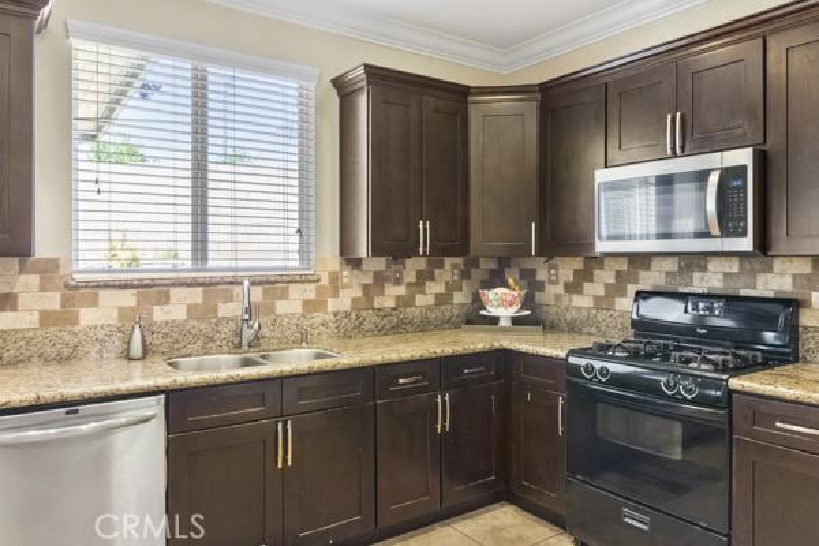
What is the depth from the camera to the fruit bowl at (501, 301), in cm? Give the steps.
Edge pixels: (478, 293), (524, 293)
Actual span across the view ≈ 27.4 cm
Apparent span = 524 − 478 = 46 px
Focal length ≈ 590 px
Depth = focal length × actual span / apparent span = 590 × 27.4 / 46 = 351.4 cm
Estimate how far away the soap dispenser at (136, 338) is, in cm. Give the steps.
Edge pixels: (136, 316), (136, 360)
Actual span across the view ≈ 19.7 cm
Apparent span = 360 − 316 = 44 px
Depth = focal length × actual span / apparent span = 590 × 19.7 / 44 = 264.2 cm
